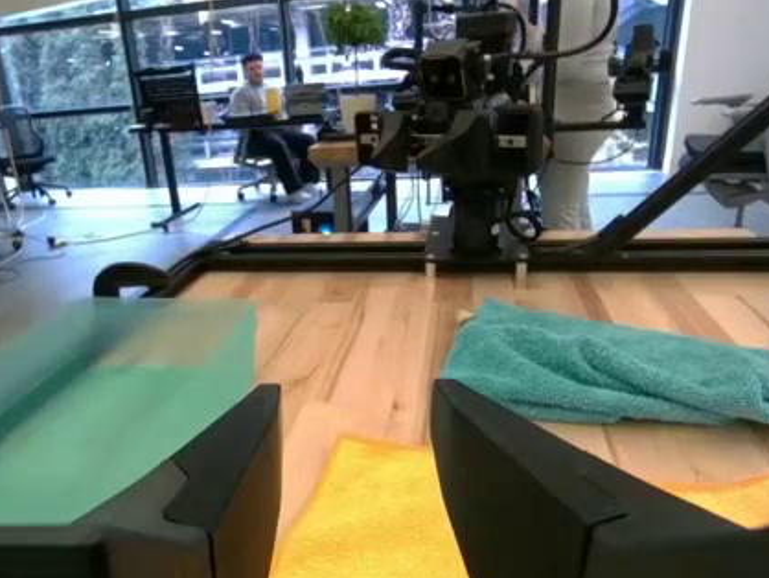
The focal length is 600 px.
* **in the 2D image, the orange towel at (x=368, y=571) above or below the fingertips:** Below.
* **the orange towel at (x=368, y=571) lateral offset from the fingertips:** 27 mm to the right.
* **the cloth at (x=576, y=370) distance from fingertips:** 391 mm.
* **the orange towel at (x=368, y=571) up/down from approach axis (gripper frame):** 186 mm down.
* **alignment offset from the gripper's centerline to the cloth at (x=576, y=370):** 198 mm to the right and 143 mm down.
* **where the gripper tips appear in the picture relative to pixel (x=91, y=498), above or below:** Above.
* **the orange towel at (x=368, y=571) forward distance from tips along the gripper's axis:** 153 mm.
